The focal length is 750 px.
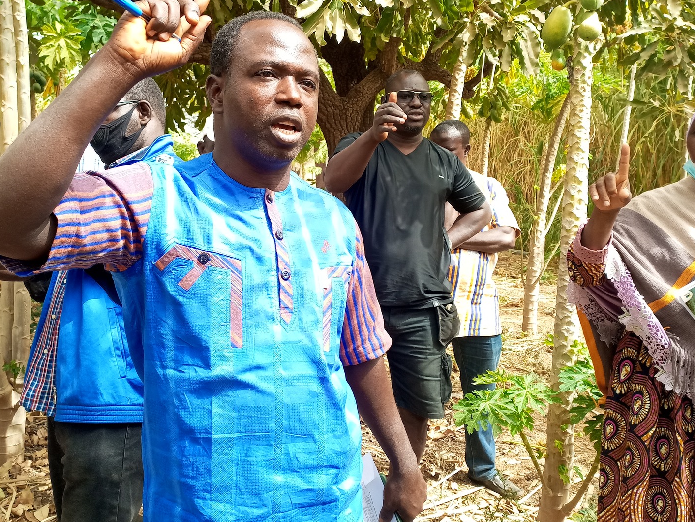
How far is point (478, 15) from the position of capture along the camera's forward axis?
465 cm

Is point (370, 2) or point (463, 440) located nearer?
point (370, 2)

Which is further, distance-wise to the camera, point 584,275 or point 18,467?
point 18,467

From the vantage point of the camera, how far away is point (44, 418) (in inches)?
203

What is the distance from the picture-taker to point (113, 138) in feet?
8.41

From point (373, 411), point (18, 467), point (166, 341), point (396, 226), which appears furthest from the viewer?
point (18, 467)

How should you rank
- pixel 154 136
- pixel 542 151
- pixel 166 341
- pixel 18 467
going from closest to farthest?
pixel 166 341 < pixel 154 136 < pixel 18 467 < pixel 542 151

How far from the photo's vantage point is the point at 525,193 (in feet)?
43.9

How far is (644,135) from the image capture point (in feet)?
38.1

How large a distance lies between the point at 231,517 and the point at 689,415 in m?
1.98

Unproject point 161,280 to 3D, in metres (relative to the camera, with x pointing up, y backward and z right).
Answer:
(-0.04, -1.41, -0.35)

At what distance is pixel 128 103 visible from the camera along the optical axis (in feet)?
8.36

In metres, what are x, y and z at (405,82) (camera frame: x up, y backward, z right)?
(0.90, -3.77, 0.29)

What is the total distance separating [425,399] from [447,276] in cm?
63

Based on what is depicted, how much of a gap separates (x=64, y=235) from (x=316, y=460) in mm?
657

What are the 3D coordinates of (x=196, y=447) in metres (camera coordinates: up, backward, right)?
(-0.35, -1.41, -0.28)

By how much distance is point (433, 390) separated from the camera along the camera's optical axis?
145 inches

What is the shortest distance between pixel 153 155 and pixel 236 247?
3.10 feet

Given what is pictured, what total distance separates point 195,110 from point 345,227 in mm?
5584

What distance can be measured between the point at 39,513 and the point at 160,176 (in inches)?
124

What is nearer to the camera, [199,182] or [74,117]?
[74,117]

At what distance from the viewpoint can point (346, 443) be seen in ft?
5.20

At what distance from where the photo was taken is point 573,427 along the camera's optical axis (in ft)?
11.0
